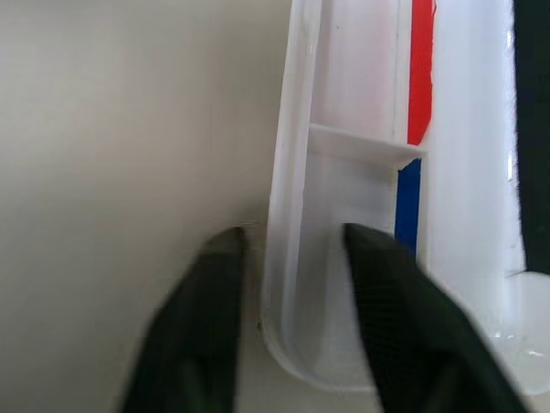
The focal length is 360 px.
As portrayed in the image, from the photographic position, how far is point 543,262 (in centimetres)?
11.6

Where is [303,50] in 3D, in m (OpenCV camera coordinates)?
(0.009, -0.048, 0.110)

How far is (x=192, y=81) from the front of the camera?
10.8cm

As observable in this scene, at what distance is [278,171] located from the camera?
10.3cm

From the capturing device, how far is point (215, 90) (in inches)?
4.26

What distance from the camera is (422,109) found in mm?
124

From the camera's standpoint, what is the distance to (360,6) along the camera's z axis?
128mm

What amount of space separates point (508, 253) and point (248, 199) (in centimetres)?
8.8

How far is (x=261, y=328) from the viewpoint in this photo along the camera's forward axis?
8.7 centimetres

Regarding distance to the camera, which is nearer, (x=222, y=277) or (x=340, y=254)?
(x=222, y=277)

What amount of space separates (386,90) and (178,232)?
8.4 centimetres

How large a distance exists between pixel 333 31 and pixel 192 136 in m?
0.06

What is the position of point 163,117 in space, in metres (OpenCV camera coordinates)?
(-0.033, -0.026, 0.104)

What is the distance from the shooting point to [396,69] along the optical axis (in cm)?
12.7

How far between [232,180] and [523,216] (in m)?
0.10

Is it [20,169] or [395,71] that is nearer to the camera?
[20,169]

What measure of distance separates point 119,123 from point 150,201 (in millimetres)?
25

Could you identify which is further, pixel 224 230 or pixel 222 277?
pixel 224 230

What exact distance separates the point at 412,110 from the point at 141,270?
0.10 metres

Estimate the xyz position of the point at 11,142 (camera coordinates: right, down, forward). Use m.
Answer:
(-0.071, -0.017, 0.093)

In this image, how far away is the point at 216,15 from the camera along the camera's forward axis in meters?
0.11
